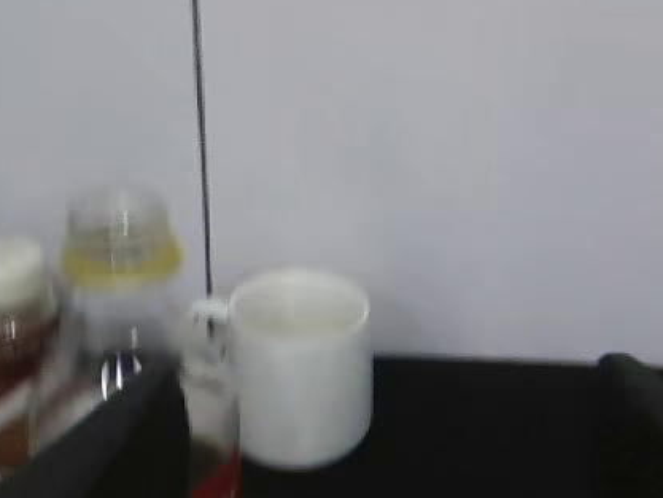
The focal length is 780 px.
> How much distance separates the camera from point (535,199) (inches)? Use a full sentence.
The distance between the lens and point (535,199) is 22.4 in.
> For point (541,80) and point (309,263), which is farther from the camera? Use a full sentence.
Of point (541,80) and point (309,263), the one farther from the camera is point (309,263).
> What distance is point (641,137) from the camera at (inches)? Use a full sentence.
By my estimate, point (641,137) is 21.0 in from the camera.
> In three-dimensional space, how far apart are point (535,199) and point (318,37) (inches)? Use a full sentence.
The distance from point (535,199) to point (318,37) is 7.7 in.
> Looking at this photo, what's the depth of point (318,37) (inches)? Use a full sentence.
Relative to the camera, point (318,37) sits at a depth of 21.2 in.
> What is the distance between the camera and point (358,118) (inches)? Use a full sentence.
The camera sees point (358,118) at a depth of 22.1 in.
